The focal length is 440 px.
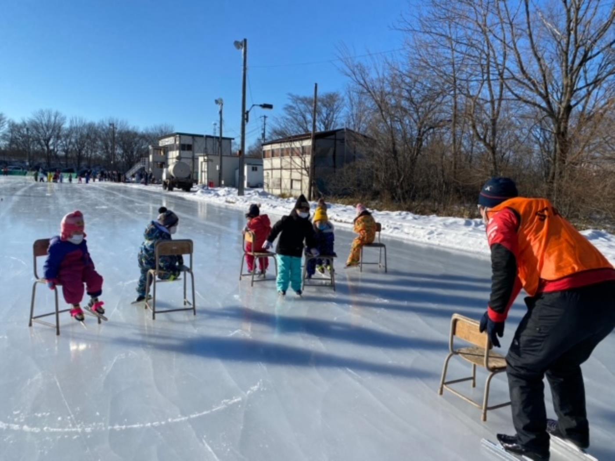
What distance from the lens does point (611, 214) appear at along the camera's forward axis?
12.1m

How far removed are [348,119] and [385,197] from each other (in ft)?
27.4

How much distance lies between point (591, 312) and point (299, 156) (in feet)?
88.3

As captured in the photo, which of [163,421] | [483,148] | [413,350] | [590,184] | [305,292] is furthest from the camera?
[483,148]

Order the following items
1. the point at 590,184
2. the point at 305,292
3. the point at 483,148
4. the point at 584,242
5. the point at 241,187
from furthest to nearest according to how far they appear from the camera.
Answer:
the point at 241,187 > the point at 483,148 > the point at 590,184 > the point at 305,292 > the point at 584,242

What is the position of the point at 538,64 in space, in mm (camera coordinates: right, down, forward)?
(7300, -5250, 13953)

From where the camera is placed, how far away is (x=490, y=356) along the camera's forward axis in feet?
10.0

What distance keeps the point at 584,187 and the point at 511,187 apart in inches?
471

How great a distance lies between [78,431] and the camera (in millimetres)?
2764

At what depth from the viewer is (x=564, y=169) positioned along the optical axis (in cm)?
1329

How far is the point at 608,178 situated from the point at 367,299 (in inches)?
368

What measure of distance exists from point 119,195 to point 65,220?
26.1m

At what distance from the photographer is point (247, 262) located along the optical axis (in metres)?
7.08

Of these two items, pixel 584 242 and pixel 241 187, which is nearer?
pixel 584 242

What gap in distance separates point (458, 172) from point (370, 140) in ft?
18.4

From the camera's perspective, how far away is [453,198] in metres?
18.7

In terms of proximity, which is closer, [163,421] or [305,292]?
[163,421]

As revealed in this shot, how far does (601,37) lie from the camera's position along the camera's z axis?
43.2 ft

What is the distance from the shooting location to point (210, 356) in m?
3.95

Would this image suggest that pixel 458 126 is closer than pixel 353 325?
No

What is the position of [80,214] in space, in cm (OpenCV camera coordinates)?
(-230, -16, 450)

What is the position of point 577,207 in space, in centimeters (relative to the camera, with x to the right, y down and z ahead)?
(802, -68, 1312)

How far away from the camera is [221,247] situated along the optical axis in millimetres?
9688
